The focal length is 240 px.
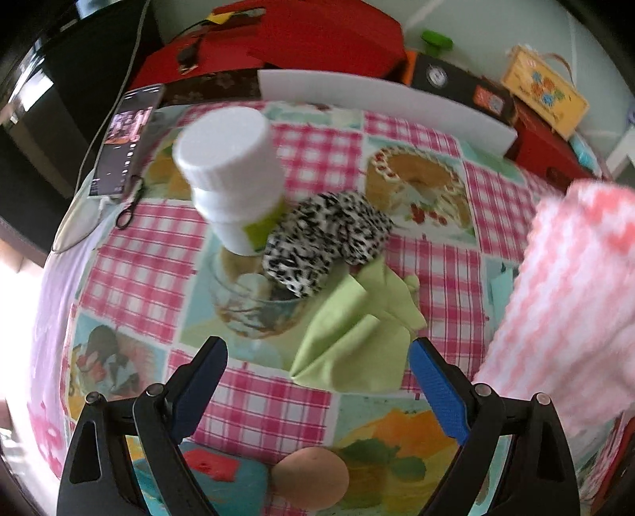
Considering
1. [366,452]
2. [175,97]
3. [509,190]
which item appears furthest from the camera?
[175,97]

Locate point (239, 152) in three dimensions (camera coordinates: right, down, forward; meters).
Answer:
(-0.033, -0.052, 0.092)

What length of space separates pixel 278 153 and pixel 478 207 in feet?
0.70

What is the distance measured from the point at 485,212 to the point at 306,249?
0.20 meters

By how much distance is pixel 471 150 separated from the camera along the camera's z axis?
236 millimetres

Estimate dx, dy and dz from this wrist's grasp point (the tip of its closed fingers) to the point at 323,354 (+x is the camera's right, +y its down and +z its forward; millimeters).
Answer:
(4, 15, 12)

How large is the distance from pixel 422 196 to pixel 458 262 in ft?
0.23

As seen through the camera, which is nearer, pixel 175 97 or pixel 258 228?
pixel 258 228

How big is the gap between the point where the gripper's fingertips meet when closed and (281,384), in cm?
4.8

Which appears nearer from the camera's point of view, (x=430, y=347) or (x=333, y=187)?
(x=430, y=347)

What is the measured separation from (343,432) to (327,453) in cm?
1.8

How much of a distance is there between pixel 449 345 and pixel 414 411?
2.20 inches

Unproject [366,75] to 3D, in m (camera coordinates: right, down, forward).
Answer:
(0.068, -0.267, 0.243)

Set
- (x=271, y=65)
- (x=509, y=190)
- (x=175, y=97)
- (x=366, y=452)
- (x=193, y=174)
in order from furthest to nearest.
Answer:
(x=175, y=97)
(x=271, y=65)
(x=509, y=190)
(x=366, y=452)
(x=193, y=174)

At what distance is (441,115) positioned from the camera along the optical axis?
0.847ft

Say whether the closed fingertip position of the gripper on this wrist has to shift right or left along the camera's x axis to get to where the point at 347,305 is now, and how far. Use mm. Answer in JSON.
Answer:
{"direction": "right", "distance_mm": 20}

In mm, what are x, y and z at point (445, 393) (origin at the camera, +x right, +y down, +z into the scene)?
(47, 44, 72)

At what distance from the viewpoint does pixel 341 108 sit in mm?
247

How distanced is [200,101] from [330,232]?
50.5cm

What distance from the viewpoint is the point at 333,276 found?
178 millimetres

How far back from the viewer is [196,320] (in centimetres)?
16.2

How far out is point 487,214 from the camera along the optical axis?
8.04 inches

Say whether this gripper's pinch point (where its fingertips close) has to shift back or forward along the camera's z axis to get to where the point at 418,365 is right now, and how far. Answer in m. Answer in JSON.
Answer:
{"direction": "back", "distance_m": 0.031}

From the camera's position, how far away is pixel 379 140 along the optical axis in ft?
0.75

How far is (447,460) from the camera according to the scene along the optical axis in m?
0.12

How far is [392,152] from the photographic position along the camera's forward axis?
22.3 centimetres
